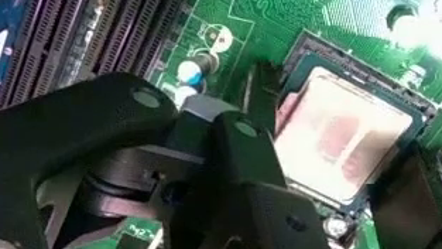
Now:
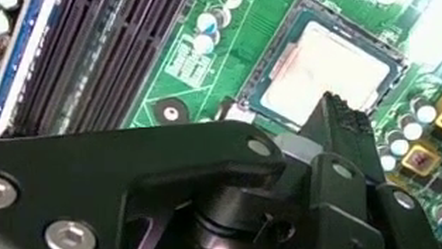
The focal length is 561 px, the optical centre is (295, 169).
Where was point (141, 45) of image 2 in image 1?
hidden
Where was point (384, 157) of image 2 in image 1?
hidden
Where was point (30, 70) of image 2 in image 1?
out of view
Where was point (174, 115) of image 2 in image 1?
hidden
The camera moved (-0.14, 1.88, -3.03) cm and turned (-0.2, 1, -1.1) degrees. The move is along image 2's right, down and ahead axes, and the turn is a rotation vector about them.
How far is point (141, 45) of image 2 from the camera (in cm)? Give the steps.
Match in image 1: hidden, so can't triangulate
Depth by eye ≈ 17.5 cm
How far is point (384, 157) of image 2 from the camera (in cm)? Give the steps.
Match in image 1: hidden, so can't triangulate
Depth by eye ≈ 19.3 cm
